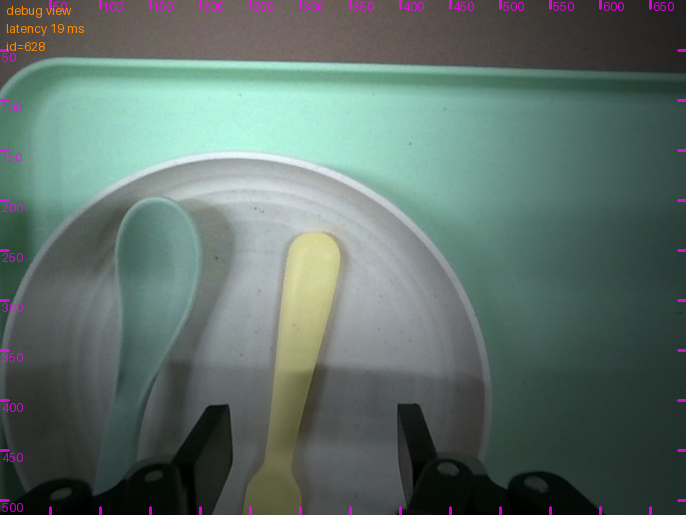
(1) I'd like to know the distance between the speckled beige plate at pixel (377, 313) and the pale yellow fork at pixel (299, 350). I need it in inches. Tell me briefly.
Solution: approx 1.4 inches
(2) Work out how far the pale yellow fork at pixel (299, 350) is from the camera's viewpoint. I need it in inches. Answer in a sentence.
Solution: It's roughly 7.9 inches from the lens.
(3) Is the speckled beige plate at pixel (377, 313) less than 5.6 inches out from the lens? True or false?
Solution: False
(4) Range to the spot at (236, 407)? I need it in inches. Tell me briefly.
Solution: Roughly 8.3 inches from the viewpoint.
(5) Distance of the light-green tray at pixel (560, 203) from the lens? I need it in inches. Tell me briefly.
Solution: Somewhere near 7.9 inches.
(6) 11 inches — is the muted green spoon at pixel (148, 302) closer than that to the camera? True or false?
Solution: True
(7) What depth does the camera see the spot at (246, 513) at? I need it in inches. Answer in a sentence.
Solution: Its depth is about 8.1 inches.
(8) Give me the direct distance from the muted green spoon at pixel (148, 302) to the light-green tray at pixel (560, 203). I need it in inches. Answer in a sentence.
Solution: They're about 7.0 inches apart.
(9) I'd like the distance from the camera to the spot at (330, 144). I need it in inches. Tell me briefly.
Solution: About 7.9 inches.
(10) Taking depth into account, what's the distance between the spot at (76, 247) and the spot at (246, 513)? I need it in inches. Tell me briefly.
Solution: Estimated: 5.3 inches.
